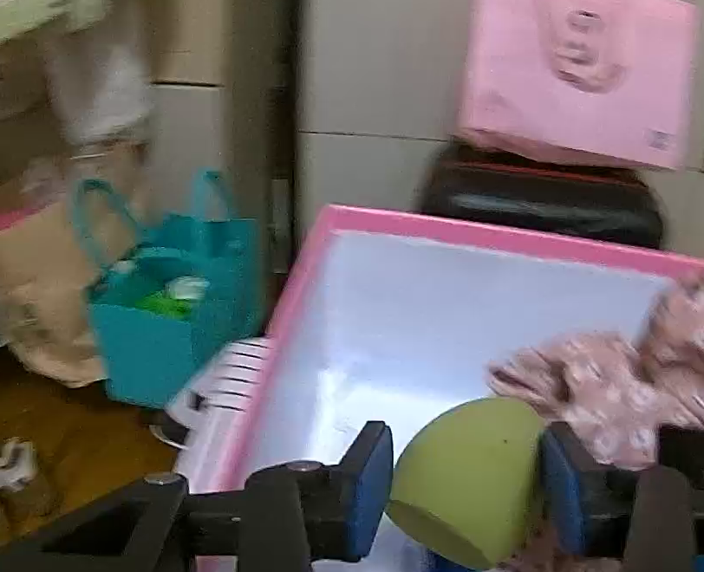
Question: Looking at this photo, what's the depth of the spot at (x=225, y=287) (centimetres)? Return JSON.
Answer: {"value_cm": 95.9}

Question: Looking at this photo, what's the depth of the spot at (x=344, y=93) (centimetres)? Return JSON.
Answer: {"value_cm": 98.0}

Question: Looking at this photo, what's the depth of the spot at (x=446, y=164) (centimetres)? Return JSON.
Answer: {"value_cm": 91.7}

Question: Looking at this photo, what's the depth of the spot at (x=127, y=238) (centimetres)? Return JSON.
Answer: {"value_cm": 102.7}

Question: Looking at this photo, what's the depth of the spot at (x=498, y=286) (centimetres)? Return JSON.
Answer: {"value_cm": 28.8}

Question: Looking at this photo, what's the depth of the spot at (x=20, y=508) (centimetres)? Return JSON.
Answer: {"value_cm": 99.0}

